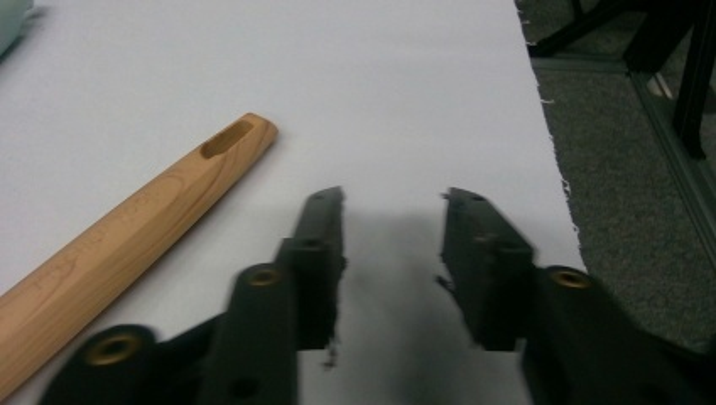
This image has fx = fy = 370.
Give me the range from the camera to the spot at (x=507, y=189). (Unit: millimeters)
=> 135 millimeters
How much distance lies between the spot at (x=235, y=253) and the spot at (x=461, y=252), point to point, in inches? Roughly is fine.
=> 3 inches
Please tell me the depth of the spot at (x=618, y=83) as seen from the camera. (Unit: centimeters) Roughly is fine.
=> 92 centimeters
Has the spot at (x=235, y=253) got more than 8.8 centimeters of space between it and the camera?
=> yes
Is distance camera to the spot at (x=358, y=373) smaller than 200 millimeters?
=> yes
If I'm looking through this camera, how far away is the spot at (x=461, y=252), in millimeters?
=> 84 millimeters
